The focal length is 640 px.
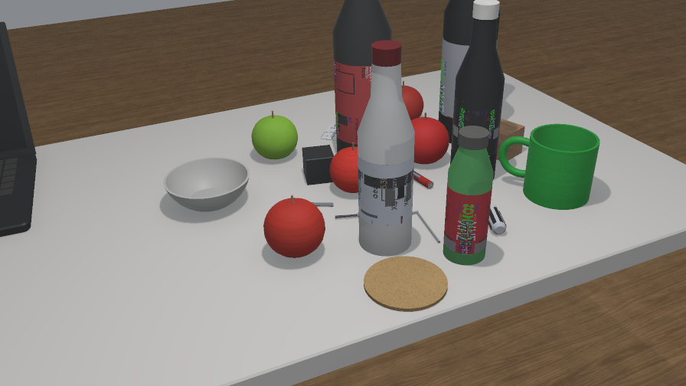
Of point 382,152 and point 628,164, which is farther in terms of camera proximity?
point 628,164

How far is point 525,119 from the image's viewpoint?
1.023 m

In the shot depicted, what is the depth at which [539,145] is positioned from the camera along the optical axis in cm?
76.7

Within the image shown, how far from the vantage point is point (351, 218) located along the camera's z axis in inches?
30.87

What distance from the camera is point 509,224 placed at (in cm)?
76.3

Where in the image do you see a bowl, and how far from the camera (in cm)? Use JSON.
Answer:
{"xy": [207, 183], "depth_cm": 85.2}

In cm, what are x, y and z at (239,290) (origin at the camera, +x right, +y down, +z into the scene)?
(-10.8, 10.2, 67.0)

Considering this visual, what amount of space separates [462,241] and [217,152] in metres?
0.427

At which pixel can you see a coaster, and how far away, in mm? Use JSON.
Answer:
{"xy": [405, 283], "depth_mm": 666}

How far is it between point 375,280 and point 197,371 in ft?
0.667

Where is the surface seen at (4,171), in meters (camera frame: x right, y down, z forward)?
(-0.468, -0.030, 0.889)

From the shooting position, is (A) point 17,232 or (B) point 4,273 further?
(A) point 17,232

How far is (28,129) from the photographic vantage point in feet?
3.059

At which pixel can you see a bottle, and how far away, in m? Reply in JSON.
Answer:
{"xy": [385, 158], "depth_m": 0.653}

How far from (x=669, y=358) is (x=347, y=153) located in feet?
4.348

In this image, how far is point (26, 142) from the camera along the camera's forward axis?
36.74 inches

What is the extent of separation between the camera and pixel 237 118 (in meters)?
1.056

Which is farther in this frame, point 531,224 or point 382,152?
point 531,224

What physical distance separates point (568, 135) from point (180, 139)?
565mm

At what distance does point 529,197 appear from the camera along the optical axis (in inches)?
31.84
